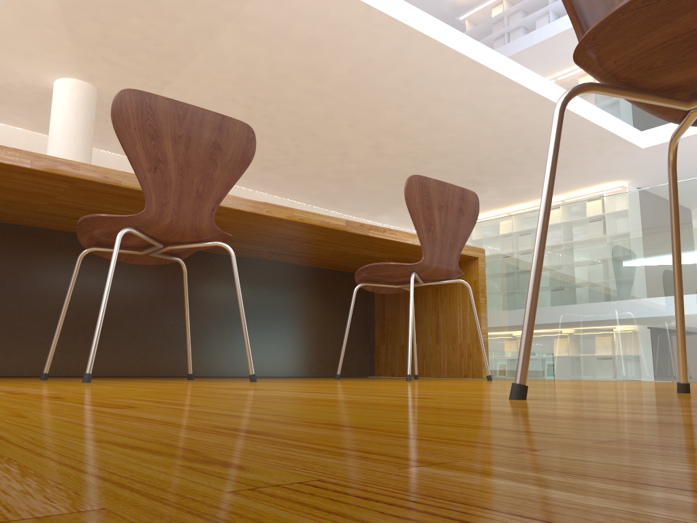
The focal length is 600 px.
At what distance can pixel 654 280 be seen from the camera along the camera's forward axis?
237 centimetres

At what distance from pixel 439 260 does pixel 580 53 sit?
57.4 inches

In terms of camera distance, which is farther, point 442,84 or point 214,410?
point 442,84

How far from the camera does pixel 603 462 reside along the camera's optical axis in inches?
7.2

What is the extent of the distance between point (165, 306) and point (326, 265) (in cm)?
85

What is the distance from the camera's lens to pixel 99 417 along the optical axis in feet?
1.14

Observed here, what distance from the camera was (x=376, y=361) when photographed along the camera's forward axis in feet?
10.8

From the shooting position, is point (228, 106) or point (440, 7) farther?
point (440, 7)

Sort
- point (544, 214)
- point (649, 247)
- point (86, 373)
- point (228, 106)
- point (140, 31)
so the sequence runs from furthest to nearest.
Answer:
point (228, 106) → point (140, 31) → point (649, 247) → point (86, 373) → point (544, 214)

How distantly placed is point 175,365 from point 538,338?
62.6 inches

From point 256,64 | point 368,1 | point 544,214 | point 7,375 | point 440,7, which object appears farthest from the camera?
point 440,7

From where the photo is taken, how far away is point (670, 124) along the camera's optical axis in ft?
23.6

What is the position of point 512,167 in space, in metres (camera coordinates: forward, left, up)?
(8.24, -2.24, 1.29)

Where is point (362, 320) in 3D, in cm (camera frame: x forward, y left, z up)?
(327, -8, -32)

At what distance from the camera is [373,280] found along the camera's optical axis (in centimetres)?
225

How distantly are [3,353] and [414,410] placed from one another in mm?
2172

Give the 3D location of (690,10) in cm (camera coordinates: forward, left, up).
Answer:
(58, -33, 24)

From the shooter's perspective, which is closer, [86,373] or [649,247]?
[86,373]

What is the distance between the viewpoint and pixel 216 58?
19.6 ft

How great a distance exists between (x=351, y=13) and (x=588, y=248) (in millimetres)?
3520

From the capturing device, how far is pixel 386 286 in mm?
2250

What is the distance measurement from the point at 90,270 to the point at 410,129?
5.50 meters

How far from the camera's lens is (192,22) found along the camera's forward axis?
5.37 metres
